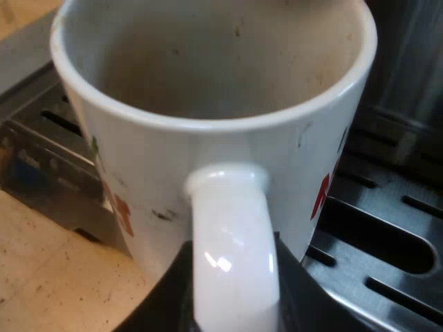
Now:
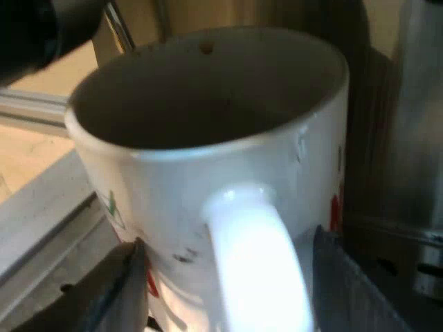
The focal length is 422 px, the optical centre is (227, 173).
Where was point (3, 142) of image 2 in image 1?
out of view
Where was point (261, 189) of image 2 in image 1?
moved
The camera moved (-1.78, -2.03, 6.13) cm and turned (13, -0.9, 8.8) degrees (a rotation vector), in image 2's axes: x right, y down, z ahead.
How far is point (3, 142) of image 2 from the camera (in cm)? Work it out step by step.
Match in image 1: out of view, so can't triangulate
Depth by eye ≈ 43.7 cm
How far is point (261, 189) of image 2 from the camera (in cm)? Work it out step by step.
Match in image 1: it moved, so can't triangulate
Depth by eye ≈ 10.2 cm
